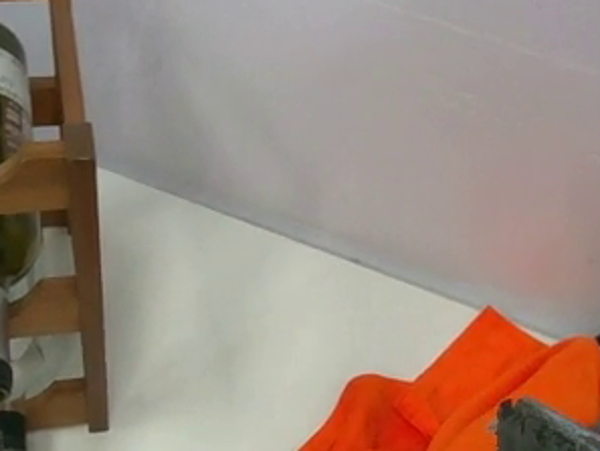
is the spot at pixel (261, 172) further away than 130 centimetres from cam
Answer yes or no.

No

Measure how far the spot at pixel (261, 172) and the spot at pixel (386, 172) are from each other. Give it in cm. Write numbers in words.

Twelve centimetres

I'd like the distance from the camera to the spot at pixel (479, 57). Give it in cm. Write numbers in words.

Sixty-five centimetres

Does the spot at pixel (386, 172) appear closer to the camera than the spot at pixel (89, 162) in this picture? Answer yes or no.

No

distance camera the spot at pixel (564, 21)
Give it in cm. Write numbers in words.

Sixty-one centimetres

